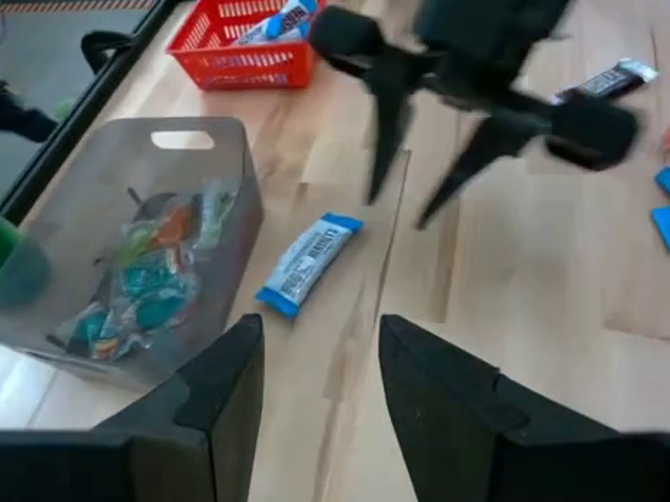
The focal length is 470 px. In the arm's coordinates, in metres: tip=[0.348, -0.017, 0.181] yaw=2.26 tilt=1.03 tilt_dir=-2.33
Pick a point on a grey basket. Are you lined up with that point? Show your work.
Grey basket: pixel (135, 236)
Where the gripper would land if lowered vertically: (368, 492)
Error right in the picture ≈ -0.168 m
Error up in the picture ≈ 0.194 m
Picture right, in the arm's axes = (cos(yaw), sin(yaw)) = (cos(2.26), sin(2.26)) = (-0.636, 0.772)
Picture up, in the arm's axes = (-sin(yaw), cos(yaw)) = (-0.772, -0.636)
Move = error right · picture right + error up · picture up = -0.168 · (-0.636, 0.772) + 0.194 · (-0.772, -0.636) = (-0.043, -0.253) m
Goal = tip + move = (0.348, -0.017) + (-0.043, -0.253) = (0.305, -0.270) m
Length of the move = √((-0.043)² + (-0.253)²) = 0.257 m
Lined up (within 0.02 m)? 0.257 ≥ 0.02, so no
